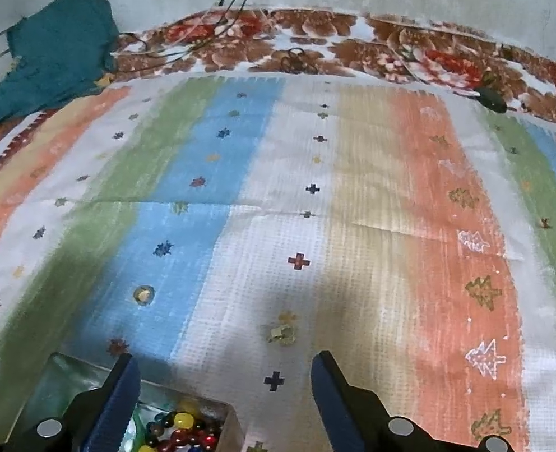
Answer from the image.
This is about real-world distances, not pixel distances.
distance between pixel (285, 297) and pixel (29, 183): 0.470 meters
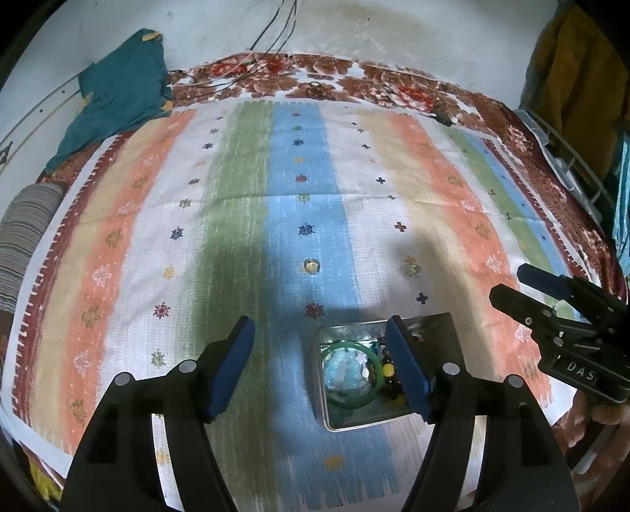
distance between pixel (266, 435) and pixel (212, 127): 0.589 meters
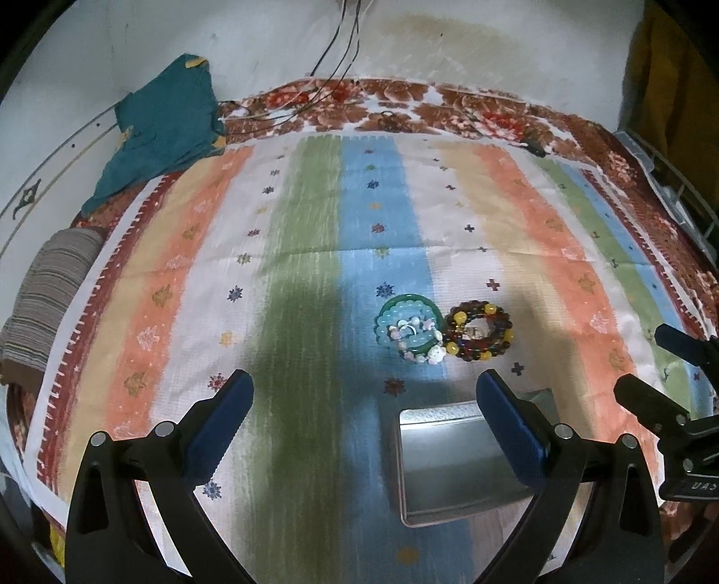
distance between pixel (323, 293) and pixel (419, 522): 0.262 meters
